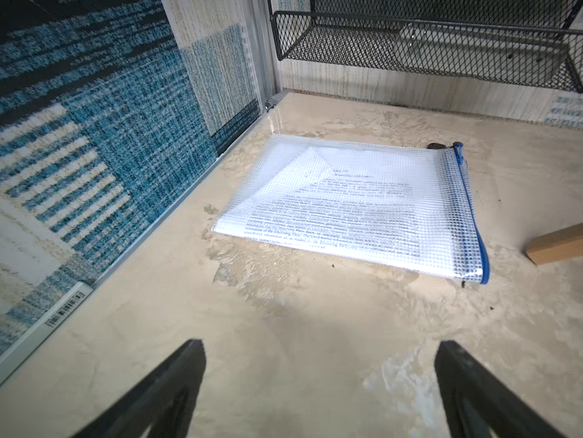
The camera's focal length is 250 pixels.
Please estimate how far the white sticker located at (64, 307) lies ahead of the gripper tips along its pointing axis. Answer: 3.2 in.
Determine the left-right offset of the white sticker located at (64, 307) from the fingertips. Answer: Left 8.2 in.
